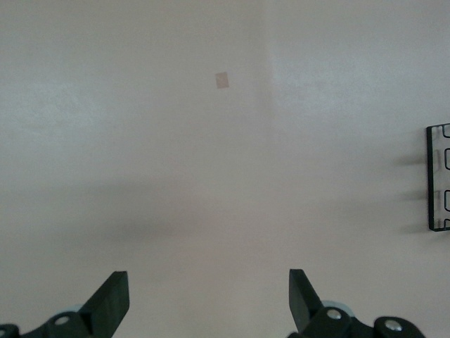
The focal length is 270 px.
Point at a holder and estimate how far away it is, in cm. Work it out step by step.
Pixel: (436, 176)
Opposite edges: (438, 124), (438, 231)
Size in pixels = 231 - 124 = 107 px
True size: about 22.8 cm
Depth = focal length * true size / size in pixels = 270 * 22.8 / 107 = 57.5 cm
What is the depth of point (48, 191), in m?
0.564
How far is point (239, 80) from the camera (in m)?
0.538
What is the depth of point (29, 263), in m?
0.586
